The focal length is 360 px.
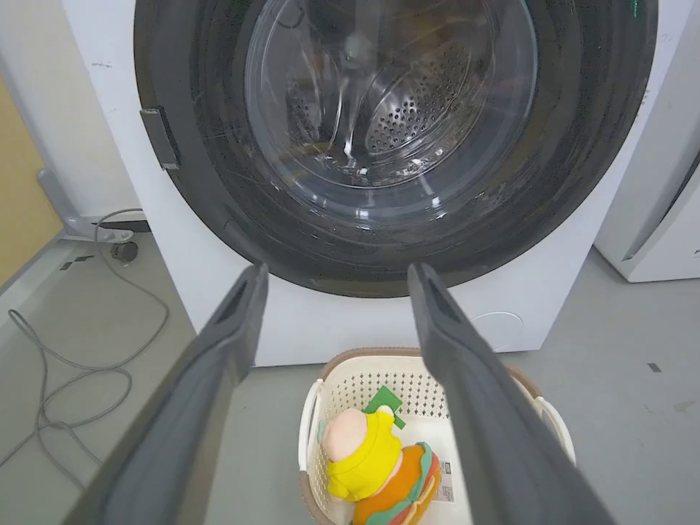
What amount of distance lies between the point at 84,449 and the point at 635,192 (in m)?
1.180

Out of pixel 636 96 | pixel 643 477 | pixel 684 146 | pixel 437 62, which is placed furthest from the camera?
pixel 684 146

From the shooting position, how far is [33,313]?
2.726 ft

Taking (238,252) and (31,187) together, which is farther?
(31,187)

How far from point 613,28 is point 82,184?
118.7 cm

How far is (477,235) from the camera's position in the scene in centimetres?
44.3

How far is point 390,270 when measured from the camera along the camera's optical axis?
47.0cm

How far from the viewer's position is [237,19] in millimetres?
319

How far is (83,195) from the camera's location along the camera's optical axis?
98.1 centimetres

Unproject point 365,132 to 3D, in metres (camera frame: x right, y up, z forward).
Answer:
(0.018, 0.164, 0.442)

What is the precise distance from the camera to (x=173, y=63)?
315 mm

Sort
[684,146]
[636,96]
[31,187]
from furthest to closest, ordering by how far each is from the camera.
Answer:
[31,187] → [684,146] → [636,96]

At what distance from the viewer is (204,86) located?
0.339 metres

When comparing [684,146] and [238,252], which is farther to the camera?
[684,146]

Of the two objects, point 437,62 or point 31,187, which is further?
point 31,187

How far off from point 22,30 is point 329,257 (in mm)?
902

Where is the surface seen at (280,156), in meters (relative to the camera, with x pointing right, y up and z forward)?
(-0.086, 0.129, 0.426)

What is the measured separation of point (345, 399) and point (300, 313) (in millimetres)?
146

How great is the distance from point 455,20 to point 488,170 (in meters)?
0.170

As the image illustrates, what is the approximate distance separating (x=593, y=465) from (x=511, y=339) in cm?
21.5

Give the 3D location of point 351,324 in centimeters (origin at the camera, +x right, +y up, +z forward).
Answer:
(-0.1, -10.2, 58.7)

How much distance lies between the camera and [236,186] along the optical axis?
0.398m

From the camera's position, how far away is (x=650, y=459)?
53.3 centimetres
